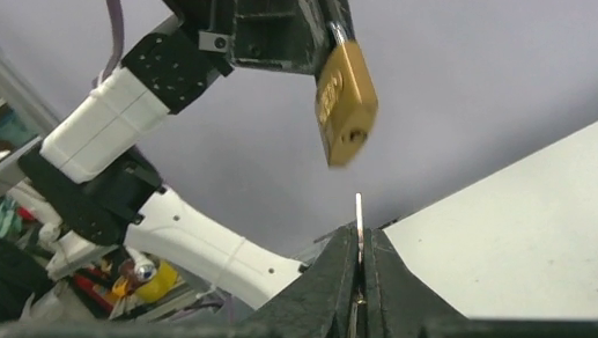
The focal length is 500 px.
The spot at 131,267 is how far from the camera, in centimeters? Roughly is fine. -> 111 cm or so.
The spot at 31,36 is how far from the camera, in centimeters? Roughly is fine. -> 73 cm or so.
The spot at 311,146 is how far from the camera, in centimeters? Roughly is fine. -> 82 cm or so.
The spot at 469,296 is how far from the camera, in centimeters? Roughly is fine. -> 63 cm or so.
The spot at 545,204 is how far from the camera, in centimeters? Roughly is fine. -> 67 cm or so.
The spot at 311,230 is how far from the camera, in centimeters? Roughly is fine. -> 90 cm or so.
